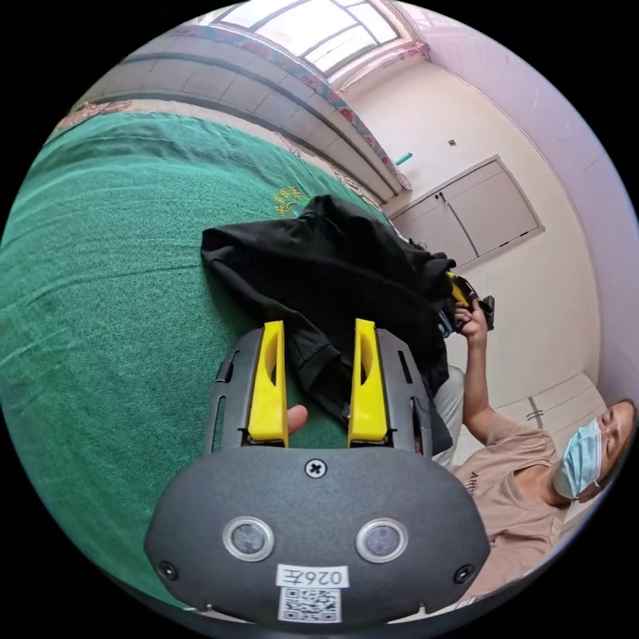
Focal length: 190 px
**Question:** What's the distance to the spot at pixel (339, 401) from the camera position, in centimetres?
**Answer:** 23.4

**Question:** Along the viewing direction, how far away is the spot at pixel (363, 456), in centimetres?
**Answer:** 4.9

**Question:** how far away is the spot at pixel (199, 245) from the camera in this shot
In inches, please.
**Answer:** 7.8

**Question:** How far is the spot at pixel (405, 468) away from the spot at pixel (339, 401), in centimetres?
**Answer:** 19.6

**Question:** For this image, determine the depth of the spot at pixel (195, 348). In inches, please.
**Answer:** 6.4

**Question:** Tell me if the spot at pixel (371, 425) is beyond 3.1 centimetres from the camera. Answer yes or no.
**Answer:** yes

